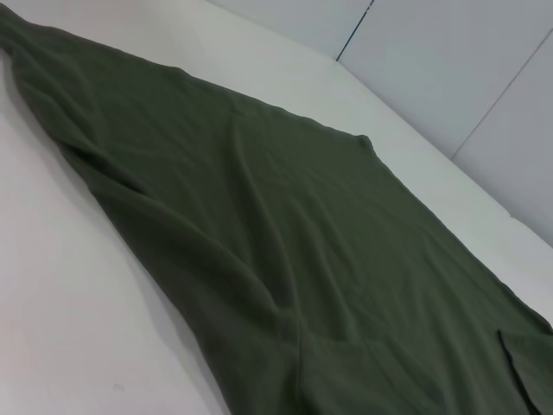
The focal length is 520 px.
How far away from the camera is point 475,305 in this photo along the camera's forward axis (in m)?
0.515

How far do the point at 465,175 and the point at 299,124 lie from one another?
0.451 meters

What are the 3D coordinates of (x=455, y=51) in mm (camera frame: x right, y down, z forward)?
(375, -325, 1078)

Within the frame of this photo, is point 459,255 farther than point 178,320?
Yes

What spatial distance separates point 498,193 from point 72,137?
0.855 meters

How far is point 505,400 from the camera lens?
0.398 metres

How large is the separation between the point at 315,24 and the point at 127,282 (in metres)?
1.007

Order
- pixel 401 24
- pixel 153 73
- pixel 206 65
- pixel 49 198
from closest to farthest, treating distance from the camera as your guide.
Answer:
pixel 49 198 → pixel 153 73 → pixel 206 65 → pixel 401 24

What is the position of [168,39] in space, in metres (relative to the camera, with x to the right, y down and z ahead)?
(-0.136, -0.229, 0.705)

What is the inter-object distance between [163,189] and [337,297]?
0.494 ft

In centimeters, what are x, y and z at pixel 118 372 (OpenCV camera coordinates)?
(-7.0, 7.4, 24.4)

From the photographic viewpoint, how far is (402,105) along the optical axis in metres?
1.157

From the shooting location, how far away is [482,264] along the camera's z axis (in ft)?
2.024

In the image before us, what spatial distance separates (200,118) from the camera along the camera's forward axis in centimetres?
53.3

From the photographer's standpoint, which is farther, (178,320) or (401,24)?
(401,24)

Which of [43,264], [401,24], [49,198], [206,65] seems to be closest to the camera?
[43,264]

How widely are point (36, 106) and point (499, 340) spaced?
431 millimetres

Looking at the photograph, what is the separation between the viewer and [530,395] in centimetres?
42.0

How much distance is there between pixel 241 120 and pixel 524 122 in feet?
2.098

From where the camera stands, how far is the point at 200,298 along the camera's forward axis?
0.300 meters

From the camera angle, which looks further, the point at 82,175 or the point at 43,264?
the point at 82,175

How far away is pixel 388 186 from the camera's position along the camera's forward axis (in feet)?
2.234

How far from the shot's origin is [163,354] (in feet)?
0.871
